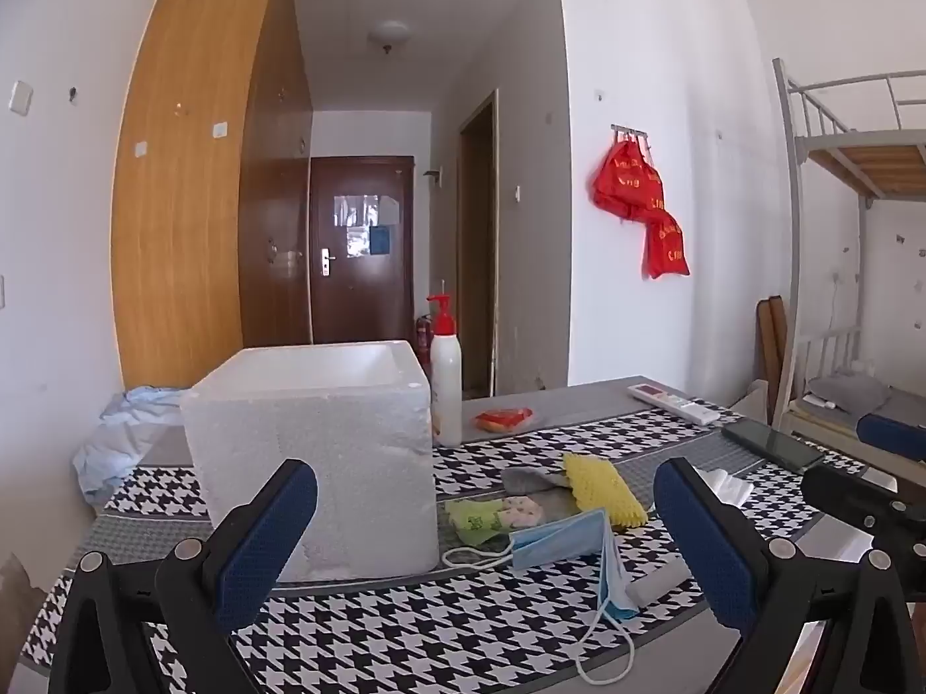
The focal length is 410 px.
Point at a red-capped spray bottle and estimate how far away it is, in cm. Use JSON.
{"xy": [446, 355], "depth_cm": 51.3}
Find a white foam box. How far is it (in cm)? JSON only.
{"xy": [343, 409], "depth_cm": 24.9}
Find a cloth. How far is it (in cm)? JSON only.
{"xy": [626, 188], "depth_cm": 144.9}
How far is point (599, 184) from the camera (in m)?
1.465
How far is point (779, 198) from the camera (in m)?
1.987
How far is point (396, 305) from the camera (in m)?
3.995
